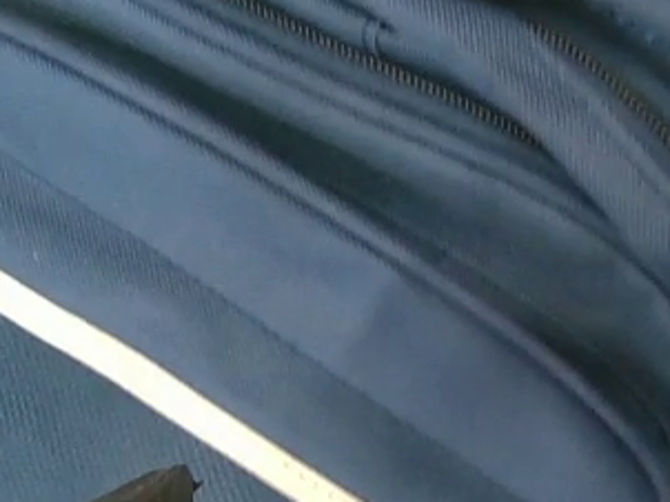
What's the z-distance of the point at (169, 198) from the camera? 20.0 centimeters
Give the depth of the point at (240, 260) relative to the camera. 19.7 centimeters
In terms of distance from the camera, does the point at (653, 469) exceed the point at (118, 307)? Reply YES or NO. NO
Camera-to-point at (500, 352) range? 18.3 centimeters
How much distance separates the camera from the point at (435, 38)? 17.8 centimeters
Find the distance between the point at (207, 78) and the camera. 19.6 centimeters
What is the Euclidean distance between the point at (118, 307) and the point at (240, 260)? 3.2 centimeters
